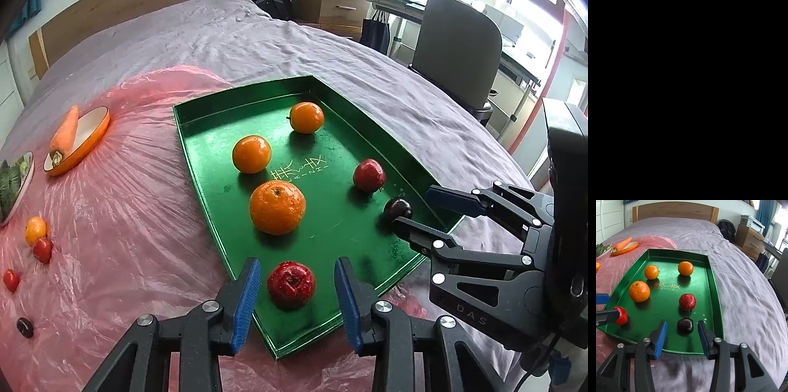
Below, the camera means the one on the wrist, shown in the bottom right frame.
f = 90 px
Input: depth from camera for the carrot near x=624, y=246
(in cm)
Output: 34.5
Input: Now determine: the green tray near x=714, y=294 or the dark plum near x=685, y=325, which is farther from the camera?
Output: green tray
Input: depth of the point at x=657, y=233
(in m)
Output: 0.572
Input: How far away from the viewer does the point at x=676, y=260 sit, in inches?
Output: 11.8
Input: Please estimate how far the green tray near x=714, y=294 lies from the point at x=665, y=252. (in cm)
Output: 22.8
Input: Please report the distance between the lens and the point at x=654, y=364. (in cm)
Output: 10.0
